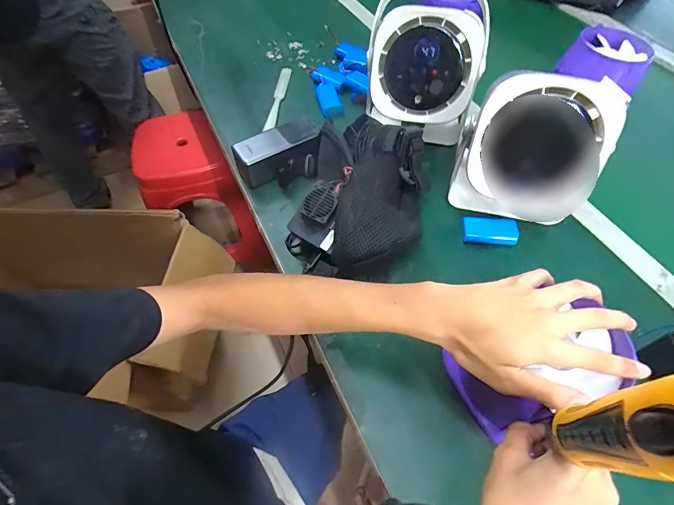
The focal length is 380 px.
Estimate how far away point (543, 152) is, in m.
0.419
